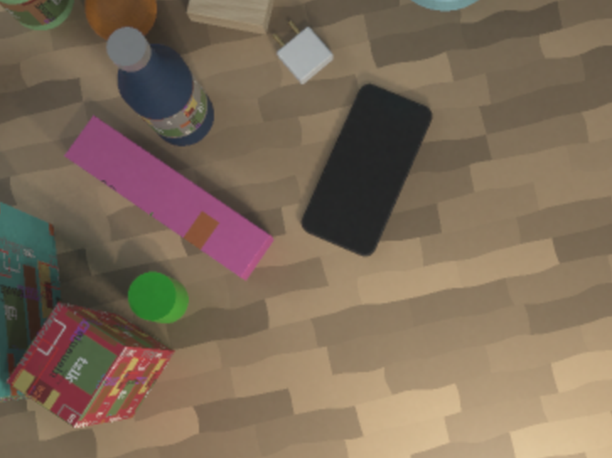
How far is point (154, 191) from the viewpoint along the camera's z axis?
1.031 m

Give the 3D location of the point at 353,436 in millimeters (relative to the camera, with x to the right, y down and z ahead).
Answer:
(43, 189, 1026)

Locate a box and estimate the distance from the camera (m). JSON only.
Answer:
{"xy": [90, 366], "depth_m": 0.860}

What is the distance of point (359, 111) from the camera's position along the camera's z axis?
1055 millimetres

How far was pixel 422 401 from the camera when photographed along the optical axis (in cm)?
102.5

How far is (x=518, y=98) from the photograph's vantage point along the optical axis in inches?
41.46

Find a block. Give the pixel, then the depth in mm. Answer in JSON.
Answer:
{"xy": [230, 4], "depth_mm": 1058}

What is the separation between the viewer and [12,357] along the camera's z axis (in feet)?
2.965

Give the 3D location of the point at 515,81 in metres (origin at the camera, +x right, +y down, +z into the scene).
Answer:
(0.198, -0.140, 1.055)

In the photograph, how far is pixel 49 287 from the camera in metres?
1.031

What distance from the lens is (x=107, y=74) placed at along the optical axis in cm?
108.7

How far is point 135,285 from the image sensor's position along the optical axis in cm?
99.7
